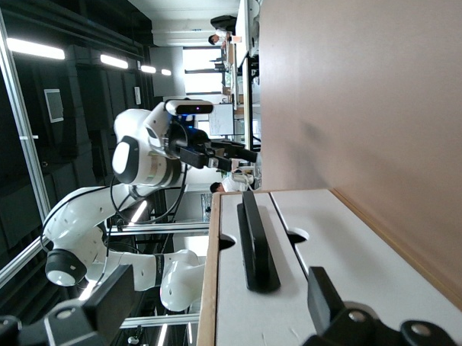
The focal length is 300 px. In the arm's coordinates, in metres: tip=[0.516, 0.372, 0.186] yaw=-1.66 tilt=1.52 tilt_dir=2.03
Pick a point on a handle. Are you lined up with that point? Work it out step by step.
Handle: pixel (254, 243)
Where the gripper would land if lowered straight down: right of the image
Offset right in the image ≈ -0.067 m
Offset up in the image ≈ -0.066 m
Image right, in the arm's axes = (cos(yaw), sin(yaw)) = (cos(-1.66), sin(-1.66)) = (-0.089, -0.996)
Image up, in the arm's axes = (-sin(yaw), cos(yaw)) = (0.996, -0.089)
Move = offset right × image right + offset up × image up = -0.067 × (-0.089, -0.996) + (-0.066) × (0.996, -0.089) = (-0.060, 0.073) m
New position = tip + move = (0.516, 0.372) + (-0.060, 0.073) = (0.456, 0.445) m
Length of the move = √((-0.060)² + 0.073²) = 0.094 m
Lined up (within 0.02 m)? 0.094 ≥ 0.02, so no
